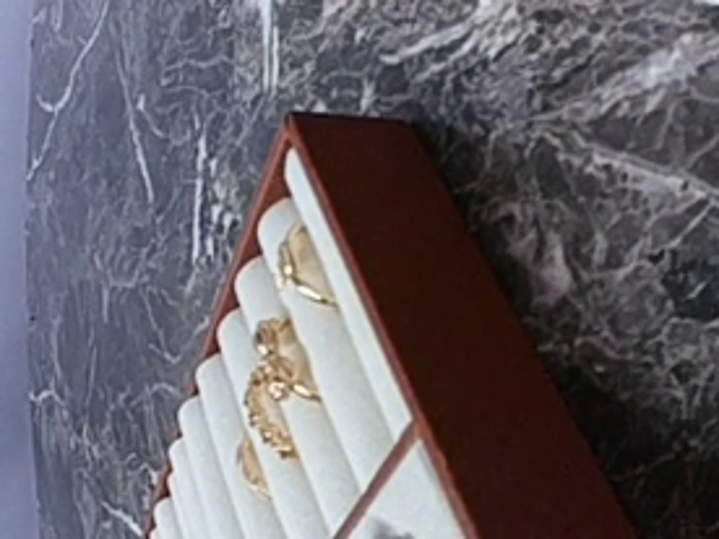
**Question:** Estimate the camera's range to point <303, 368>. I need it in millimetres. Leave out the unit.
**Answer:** 146

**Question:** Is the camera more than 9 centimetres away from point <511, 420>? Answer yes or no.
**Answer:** yes

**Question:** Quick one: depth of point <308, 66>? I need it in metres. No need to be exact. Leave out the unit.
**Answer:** 0.20

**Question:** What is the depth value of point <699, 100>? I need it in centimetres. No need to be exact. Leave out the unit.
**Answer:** 10

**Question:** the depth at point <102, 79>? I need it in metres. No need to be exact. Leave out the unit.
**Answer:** 0.39

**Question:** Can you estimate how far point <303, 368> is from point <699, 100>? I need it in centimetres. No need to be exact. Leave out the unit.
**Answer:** 8

